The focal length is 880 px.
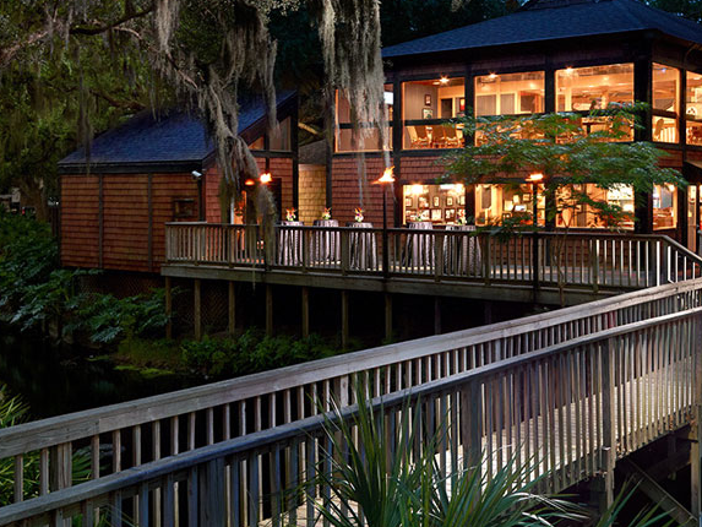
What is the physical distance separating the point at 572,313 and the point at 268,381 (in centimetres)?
357

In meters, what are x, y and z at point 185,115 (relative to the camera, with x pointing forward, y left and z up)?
(23.81, 4.28, 3.91)

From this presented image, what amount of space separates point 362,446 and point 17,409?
18.7ft

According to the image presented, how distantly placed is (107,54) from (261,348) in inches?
355

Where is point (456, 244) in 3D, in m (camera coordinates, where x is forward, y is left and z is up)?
(15.35, -1.86, 0.33)

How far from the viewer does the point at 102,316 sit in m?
21.7

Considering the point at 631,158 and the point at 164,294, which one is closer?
the point at 631,158

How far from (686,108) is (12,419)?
1633 cm

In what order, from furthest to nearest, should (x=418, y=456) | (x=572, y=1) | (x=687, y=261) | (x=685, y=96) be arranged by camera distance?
(x=572, y=1)
(x=685, y=96)
(x=687, y=261)
(x=418, y=456)

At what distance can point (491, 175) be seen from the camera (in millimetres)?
14089

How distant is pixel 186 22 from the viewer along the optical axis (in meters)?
24.6

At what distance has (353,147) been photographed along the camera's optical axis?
22.7 meters

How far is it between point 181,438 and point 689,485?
7584 mm

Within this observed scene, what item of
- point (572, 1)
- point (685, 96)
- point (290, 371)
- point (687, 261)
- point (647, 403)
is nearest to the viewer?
point (290, 371)

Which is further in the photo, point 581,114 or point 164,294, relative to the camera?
point 164,294

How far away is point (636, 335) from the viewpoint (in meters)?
7.20

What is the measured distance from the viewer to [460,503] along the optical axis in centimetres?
305

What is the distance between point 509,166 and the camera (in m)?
13.5

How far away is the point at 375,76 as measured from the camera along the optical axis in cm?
1508

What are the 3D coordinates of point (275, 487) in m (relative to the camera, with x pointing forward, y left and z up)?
(3.85, 0.31, -0.94)

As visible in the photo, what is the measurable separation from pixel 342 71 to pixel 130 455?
6.88 metres

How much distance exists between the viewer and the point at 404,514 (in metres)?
3.06
